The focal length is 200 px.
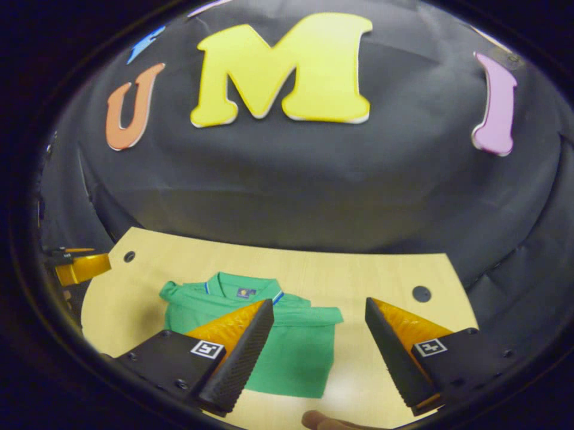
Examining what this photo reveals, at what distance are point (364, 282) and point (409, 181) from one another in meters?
0.277

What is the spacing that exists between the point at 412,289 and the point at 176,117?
70.9 centimetres

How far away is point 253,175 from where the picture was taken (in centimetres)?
38.3

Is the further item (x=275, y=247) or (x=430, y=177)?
(x=275, y=247)

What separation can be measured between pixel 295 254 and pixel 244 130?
14.05 inches

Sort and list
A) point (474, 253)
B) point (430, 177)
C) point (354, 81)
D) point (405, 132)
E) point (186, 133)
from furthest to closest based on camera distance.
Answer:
1. point (474, 253)
2. point (186, 133)
3. point (430, 177)
4. point (405, 132)
5. point (354, 81)

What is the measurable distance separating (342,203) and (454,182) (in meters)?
0.269

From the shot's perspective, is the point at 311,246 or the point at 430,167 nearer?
the point at 430,167

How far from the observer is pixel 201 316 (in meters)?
0.325

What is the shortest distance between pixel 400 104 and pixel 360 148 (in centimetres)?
12.7

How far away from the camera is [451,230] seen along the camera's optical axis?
1.237 feet

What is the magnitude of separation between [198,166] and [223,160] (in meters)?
0.072

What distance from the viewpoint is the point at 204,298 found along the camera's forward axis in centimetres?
36.5

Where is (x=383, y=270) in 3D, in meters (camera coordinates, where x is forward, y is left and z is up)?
(0.416, -0.237, -0.159)

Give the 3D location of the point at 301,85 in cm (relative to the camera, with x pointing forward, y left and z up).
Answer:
(26.0, -1.3, 25.5)

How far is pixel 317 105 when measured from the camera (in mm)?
279

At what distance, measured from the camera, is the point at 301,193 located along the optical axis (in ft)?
1.288

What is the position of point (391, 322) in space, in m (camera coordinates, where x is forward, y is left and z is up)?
(0.090, -0.064, -0.079)

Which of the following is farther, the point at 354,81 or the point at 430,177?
the point at 430,177

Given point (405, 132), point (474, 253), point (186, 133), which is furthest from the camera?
point (474, 253)

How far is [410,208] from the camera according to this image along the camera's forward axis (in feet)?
1.203

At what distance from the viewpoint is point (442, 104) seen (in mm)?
205

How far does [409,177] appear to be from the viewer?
1.050 feet
